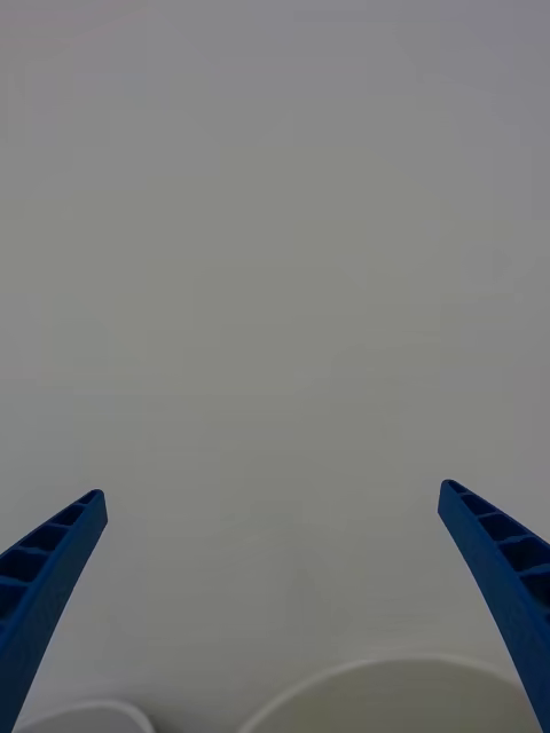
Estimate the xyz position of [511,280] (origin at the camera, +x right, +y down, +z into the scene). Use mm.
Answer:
(147, -54, 276)

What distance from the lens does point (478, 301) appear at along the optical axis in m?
0.277

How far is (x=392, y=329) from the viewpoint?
28.3cm

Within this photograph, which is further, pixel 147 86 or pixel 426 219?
pixel 147 86

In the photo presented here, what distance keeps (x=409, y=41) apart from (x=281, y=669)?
16.78 inches

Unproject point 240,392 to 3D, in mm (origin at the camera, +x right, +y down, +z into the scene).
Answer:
(-22, 16, 300)

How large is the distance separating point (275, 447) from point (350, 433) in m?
0.049

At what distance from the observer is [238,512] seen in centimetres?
29.8

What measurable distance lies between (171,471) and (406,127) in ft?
0.904

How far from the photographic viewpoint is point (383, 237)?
0.286 meters

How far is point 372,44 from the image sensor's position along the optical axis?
295mm

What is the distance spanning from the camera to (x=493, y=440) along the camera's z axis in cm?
27.4

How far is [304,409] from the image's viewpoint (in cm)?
29.3

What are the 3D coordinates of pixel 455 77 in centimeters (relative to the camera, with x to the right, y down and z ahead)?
(11.7, -18.7, 28.6)

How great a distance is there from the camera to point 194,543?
0.303 metres

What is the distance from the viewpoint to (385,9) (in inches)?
11.58

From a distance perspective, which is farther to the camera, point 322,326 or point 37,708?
point 37,708

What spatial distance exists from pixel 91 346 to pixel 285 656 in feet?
0.826

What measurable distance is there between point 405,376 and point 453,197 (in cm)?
11.8

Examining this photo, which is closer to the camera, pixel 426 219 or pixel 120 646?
pixel 426 219

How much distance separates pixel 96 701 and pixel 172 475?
185 millimetres
